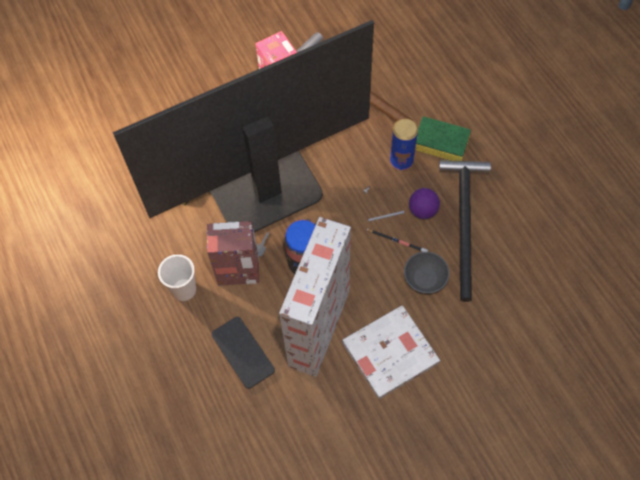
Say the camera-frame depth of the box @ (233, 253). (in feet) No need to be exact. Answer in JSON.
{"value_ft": 6}
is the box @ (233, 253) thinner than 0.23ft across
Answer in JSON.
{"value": false}
